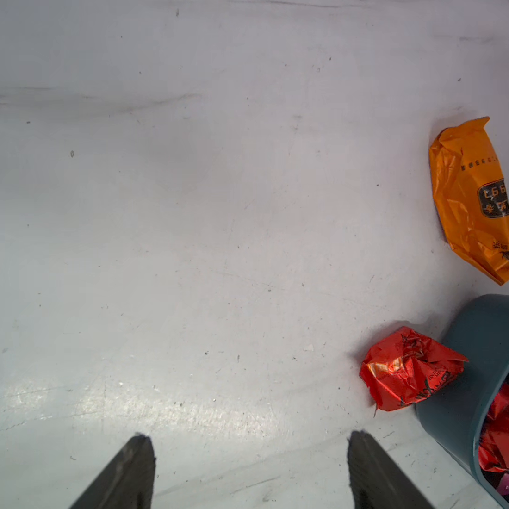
larger physical object the orange sachet @ (x=465, y=169) or the red sachet @ (x=410, y=366): the orange sachet
